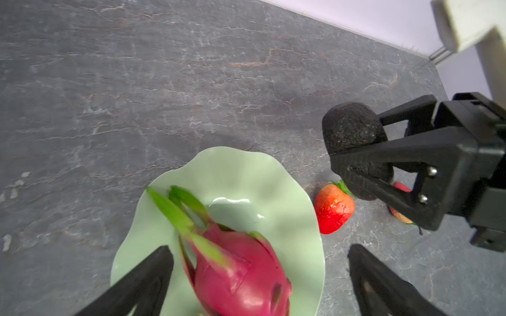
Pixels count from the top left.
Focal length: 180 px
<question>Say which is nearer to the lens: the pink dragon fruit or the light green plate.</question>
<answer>the pink dragon fruit</answer>
